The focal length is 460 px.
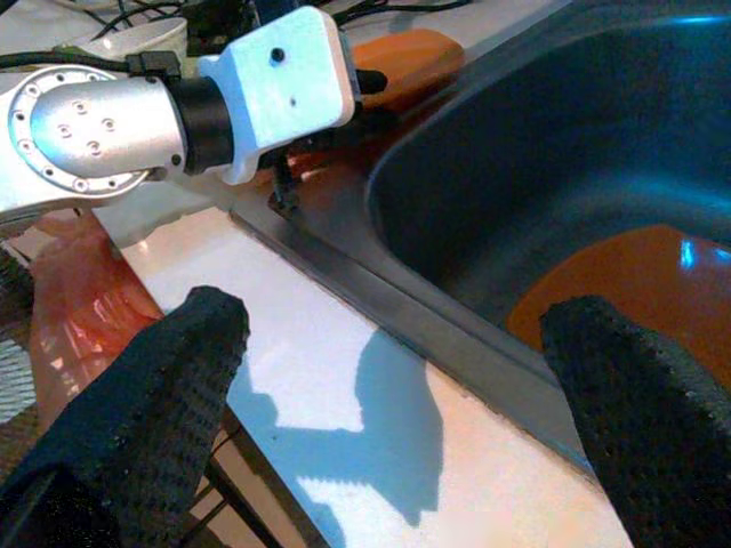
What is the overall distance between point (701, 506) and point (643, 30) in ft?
1.429

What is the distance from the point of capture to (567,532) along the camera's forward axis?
12.7cm

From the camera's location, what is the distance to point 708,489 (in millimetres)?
59

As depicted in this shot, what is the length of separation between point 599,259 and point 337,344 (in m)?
0.248

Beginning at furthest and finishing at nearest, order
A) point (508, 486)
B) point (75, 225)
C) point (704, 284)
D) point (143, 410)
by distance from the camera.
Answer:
point (75, 225) > point (704, 284) > point (508, 486) > point (143, 410)

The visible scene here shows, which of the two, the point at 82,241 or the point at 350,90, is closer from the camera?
the point at 350,90

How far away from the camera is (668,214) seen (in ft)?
1.406

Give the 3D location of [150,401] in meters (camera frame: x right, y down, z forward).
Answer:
(-0.030, 0.019, 0.064)

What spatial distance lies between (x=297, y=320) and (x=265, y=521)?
86.6cm

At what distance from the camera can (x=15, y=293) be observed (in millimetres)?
520

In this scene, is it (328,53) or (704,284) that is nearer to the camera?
(328,53)

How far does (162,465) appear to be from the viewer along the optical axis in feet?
0.221

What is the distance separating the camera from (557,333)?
0.309ft

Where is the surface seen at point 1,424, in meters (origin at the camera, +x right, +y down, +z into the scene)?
(-0.404, 0.175, 0.510)

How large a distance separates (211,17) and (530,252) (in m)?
0.488

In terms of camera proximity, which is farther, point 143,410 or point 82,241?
point 82,241

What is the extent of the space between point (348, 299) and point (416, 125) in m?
0.180

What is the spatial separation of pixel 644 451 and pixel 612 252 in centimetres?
32.0

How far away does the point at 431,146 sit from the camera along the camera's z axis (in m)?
0.347

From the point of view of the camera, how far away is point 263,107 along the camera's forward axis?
215 millimetres

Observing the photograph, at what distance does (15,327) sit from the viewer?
1.698 ft

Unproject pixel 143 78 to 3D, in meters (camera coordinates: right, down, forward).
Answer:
(-0.106, -0.091, 0.219)

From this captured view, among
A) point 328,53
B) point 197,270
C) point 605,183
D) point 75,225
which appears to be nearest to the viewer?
point 328,53
